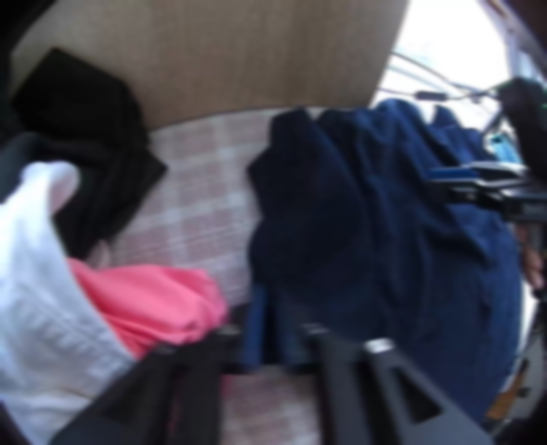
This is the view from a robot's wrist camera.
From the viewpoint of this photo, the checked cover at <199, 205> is 12.2 centimeters away.
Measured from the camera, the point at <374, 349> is 5.9 centimeters away.
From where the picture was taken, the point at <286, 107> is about 15.2 centimeters away.
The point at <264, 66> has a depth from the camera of 11.2 centimeters.
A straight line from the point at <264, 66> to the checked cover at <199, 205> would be 10.6 centimeters long.
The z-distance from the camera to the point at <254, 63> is 10.9 centimeters.
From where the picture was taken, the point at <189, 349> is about 6.3 centimeters away.
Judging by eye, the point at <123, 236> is 11.0 centimeters from the camera.
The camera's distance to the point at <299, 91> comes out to 14.0 centimeters.
